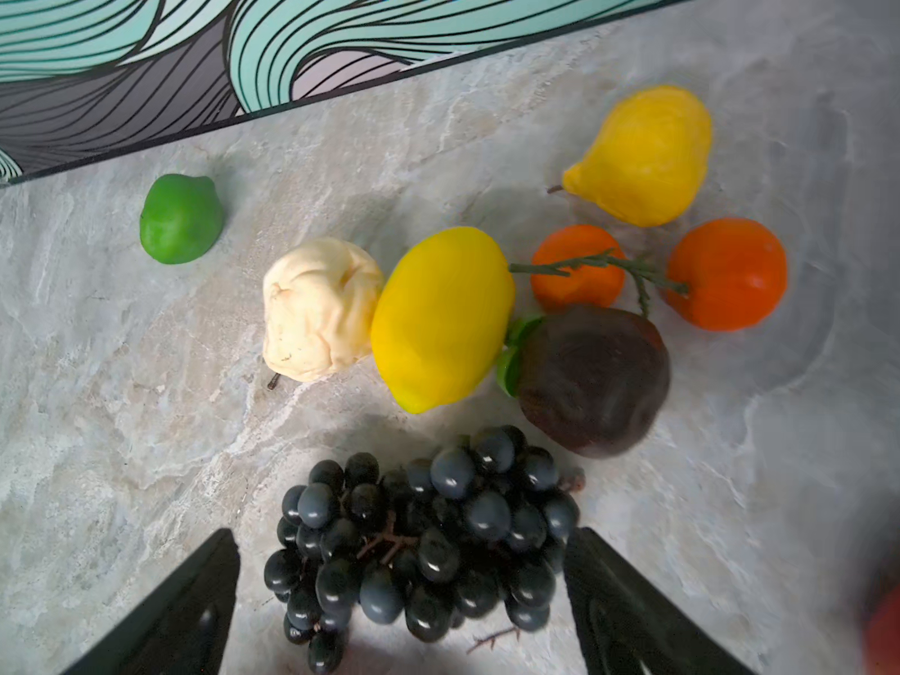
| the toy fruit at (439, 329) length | 3 in |
